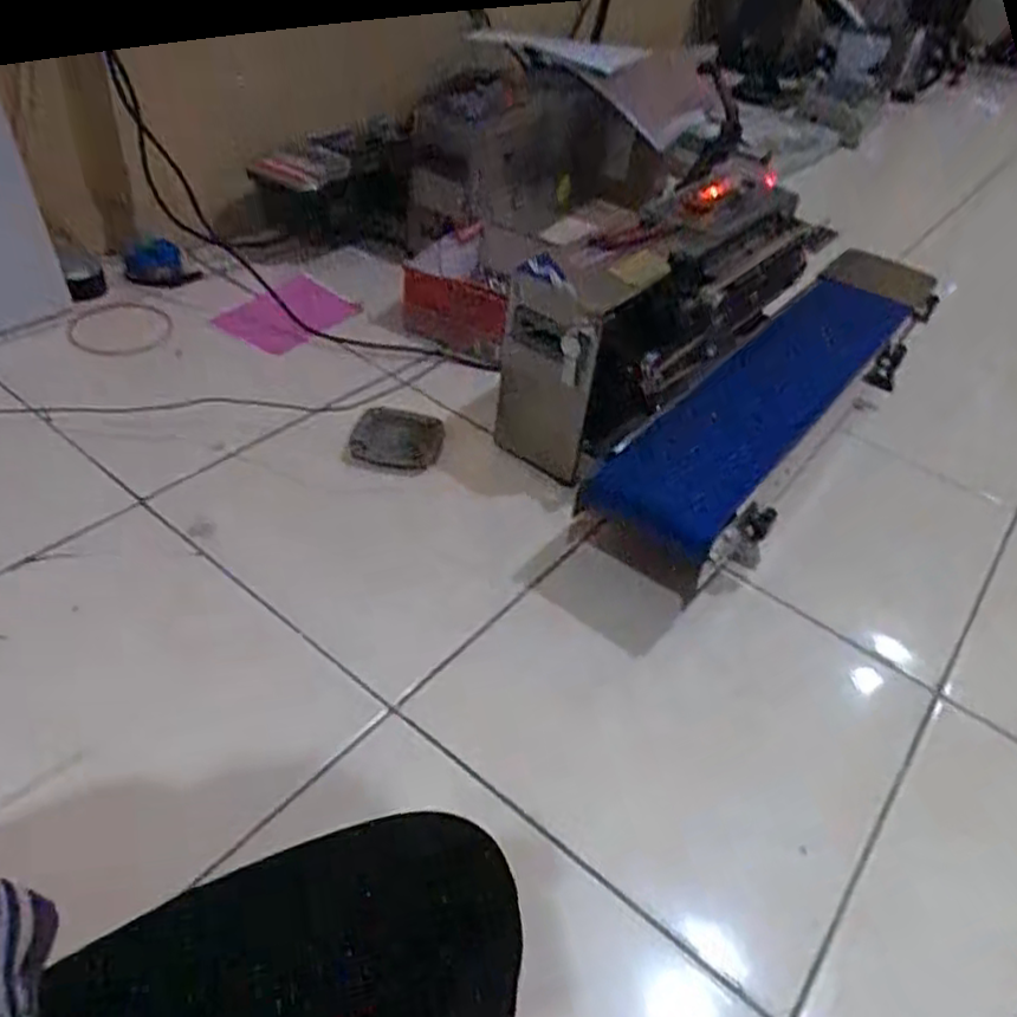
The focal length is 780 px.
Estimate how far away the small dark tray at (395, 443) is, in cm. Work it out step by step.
Opposite edges: (350, 431), (442, 448)
Actual span ≈ 12.2 cm
Span in pixels = √((442 - 350)² + (448 - 431)²) = 94 px
Distance = focal length × actual span / span in pixels = 780 × 12.2 / 94 = 101.2 cm
